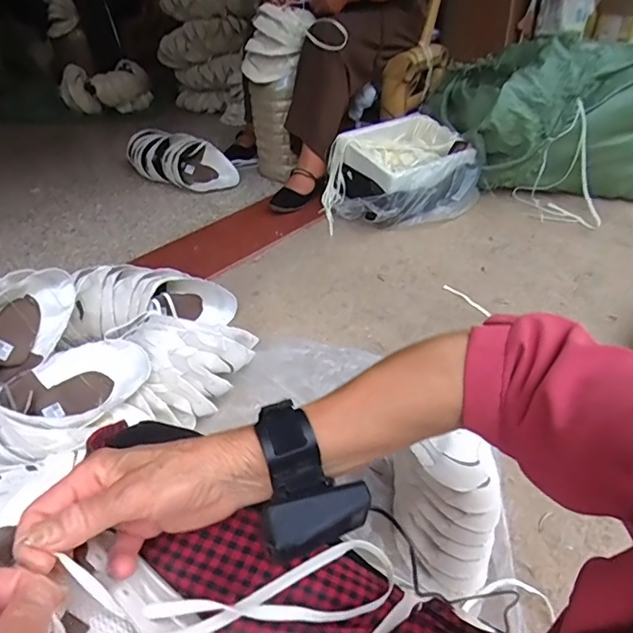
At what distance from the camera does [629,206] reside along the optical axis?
157.6 cm

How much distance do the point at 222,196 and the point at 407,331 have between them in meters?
0.734

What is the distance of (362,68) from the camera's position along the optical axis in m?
1.427

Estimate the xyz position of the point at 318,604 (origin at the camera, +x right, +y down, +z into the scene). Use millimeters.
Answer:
(2, 206, 363)

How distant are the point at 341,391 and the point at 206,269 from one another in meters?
1.008

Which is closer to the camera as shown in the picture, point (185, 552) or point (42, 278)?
point (185, 552)

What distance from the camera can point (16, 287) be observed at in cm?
80.7

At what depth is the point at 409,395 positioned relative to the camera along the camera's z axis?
34.1cm

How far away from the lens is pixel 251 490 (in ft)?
1.077

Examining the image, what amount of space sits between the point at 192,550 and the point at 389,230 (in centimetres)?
114.9

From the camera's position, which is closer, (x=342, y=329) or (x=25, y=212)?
(x=342, y=329)

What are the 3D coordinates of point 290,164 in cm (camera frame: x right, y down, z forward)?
(-7.8, -45.8, 153.5)

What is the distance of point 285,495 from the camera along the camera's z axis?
32.1 centimetres

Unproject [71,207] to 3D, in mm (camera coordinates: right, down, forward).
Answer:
(-720, -320, 1491)

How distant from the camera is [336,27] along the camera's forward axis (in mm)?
1321

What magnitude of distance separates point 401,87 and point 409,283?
66.4cm

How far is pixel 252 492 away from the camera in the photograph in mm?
329

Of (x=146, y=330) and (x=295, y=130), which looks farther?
(x=295, y=130)

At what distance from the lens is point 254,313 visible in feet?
3.772

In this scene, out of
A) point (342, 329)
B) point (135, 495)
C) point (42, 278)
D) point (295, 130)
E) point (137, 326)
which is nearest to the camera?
point (135, 495)

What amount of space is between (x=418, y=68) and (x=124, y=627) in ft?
5.048

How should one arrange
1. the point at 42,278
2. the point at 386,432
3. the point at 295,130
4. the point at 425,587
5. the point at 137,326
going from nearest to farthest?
the point at 386,432
the point at 425,587
the point at 42,278
the point at 137,326
the point at 295,130

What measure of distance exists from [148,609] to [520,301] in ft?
3.763
